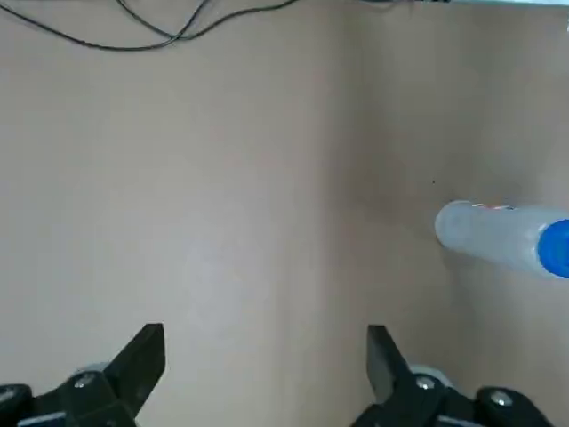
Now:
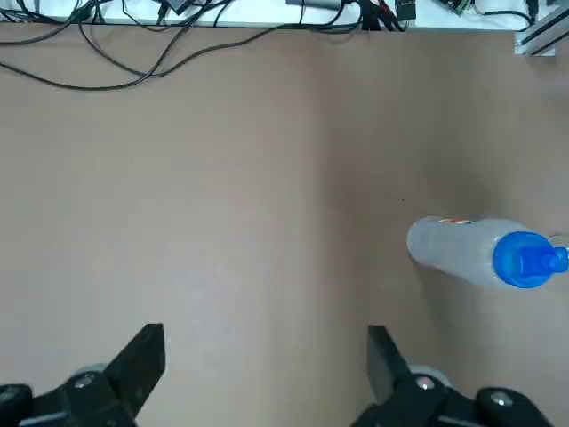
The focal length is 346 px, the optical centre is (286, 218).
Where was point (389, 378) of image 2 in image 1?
on the gripper
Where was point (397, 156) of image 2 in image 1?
[432, 136]
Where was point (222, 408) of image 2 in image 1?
[238, 382]
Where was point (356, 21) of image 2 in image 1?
out of view
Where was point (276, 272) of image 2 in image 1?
[300, 250]
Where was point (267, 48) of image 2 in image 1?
[302, 14]
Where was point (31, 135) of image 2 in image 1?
[53, 95]
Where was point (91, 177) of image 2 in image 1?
[113, 142]
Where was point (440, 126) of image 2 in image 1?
[479, 107]
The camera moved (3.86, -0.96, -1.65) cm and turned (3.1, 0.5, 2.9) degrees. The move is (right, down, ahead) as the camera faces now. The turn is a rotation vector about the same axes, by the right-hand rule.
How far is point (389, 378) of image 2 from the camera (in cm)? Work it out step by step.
Same point in image 1: it moves with the camera, so can't triangulate
Estimated depth: about 10.6 cm
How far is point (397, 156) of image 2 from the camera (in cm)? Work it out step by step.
Same point in image 1: (432, 136)
Lens distortion: small
Without the rotation = (432, 136) rotated by (-3.1, -0.5, -2.9) degrees = (423, 149)
Disparity in x = 423 - 397 = 26 px
Pixels from centre = 423 - 286 = 137 px
Depth = (focal length * move right - pixels from centre * move ahead) / disparity = (346 * 3.86 - 137 * (-1.65)) / 26 = (1335.56 - (-226.05)) / 26 = 1561.61 / 26 = 60.1 cm
